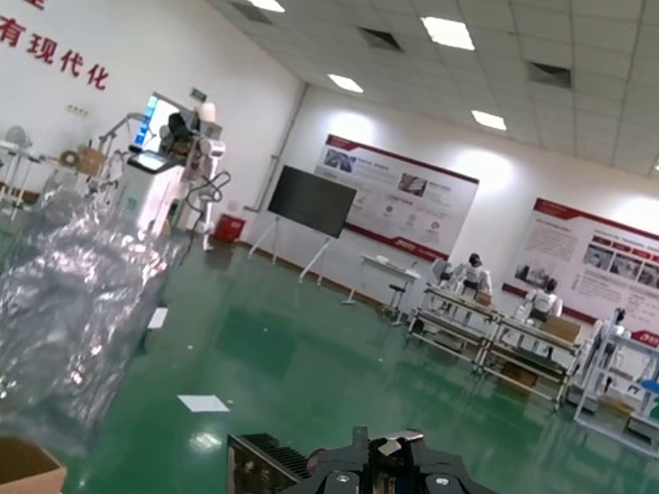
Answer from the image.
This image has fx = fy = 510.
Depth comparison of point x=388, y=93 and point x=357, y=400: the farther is point x=388, y=93.
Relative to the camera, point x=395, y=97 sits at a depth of 8.18 metres.
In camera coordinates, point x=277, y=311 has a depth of 5.60 metres.
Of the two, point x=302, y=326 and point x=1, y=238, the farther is point x=302, y=326.
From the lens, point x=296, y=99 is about 9.19 metres away.
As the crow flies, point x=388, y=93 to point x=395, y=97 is 0.12 metres.
